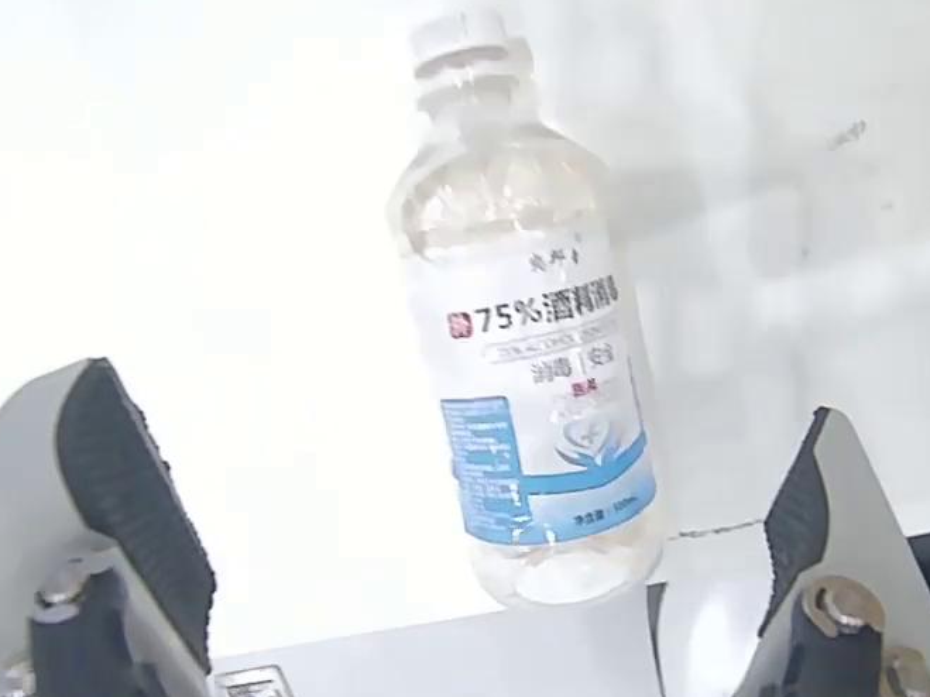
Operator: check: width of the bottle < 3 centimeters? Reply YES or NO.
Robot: NO
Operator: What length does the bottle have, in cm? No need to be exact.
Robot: 17 centimeters
